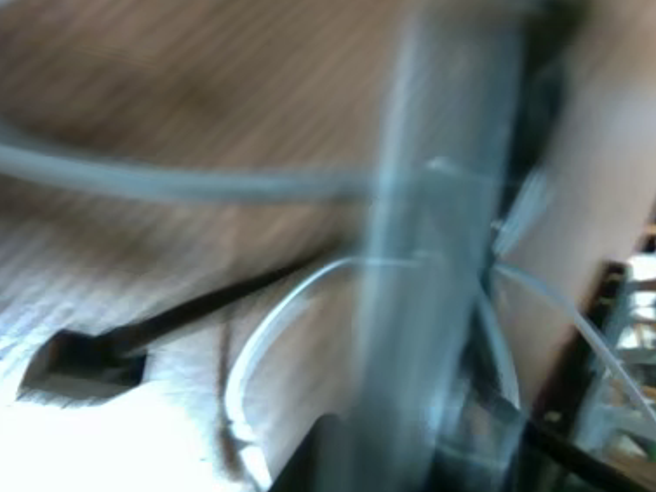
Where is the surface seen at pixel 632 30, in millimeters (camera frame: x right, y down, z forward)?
(224, -159, 393)

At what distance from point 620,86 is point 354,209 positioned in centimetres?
29.6

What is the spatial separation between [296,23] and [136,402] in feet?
0.383

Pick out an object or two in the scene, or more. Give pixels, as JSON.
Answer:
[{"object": "white cable", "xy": [258, 341]}]

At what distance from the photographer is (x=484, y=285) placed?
0.957ft

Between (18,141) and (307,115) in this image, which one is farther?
(307,115)

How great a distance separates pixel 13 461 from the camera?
0.135 m

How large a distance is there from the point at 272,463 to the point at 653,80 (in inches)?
17.66

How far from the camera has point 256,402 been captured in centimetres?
18.8

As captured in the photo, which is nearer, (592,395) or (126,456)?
(126,456)

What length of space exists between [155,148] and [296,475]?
99mm

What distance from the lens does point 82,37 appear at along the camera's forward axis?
0.422 feet

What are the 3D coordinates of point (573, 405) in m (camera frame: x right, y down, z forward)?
(0.176, 0.115, 0.388)

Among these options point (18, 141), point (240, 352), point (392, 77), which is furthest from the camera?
point (392, 77)

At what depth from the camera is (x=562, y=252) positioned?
363 mm

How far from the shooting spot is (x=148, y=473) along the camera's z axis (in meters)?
0.163

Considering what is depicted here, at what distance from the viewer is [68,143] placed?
13.1 cm

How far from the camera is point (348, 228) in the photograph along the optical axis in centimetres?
20.4
